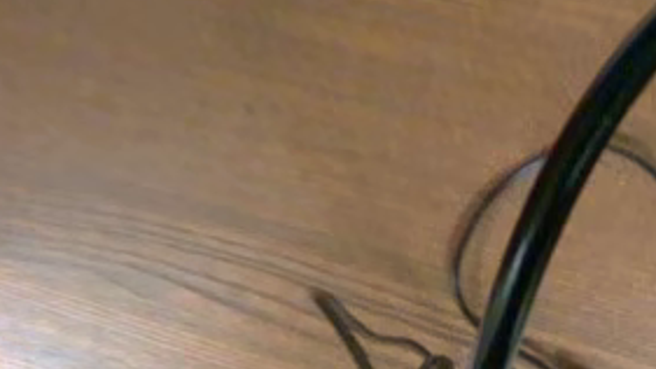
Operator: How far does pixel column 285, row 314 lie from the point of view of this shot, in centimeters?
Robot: 38 centimeters
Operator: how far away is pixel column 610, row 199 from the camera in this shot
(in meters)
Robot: 0.33 meters
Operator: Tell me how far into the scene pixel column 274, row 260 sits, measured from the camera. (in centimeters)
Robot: 38 centimeters
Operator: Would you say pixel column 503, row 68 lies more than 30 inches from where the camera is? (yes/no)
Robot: no
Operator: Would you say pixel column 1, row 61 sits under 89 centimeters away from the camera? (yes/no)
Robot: yes
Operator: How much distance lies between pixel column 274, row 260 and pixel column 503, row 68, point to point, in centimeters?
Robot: 14 centimeters
